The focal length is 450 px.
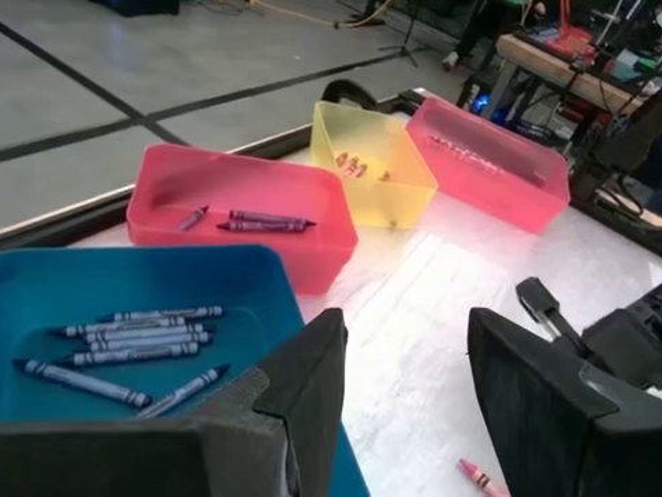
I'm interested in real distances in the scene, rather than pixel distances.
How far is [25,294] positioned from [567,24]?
2.081 m

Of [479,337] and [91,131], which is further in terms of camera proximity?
[91,131]

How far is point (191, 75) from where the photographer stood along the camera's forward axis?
6.686 ft

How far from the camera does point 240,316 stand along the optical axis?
1.232ft

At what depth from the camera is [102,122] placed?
5.251 feet

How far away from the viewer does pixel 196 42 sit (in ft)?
7.664

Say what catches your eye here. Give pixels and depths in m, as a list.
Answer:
- teal bin (3,304): 0.294 m

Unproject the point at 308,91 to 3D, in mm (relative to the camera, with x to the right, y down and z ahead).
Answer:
(-109, -782, 2253)

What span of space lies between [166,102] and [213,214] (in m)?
1.534

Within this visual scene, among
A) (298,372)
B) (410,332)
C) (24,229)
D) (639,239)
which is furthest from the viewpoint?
(639,239)

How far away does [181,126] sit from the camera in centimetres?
169.3

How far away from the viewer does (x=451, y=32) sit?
308.1 cm

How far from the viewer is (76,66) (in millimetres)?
1814

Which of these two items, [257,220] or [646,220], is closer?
[257,220]

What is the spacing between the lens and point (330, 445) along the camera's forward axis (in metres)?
0.087

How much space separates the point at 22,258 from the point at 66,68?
72.49 inches

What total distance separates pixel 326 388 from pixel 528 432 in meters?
0.035

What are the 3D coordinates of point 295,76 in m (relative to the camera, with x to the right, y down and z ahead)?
(-0.179, -0.894, 2.353)
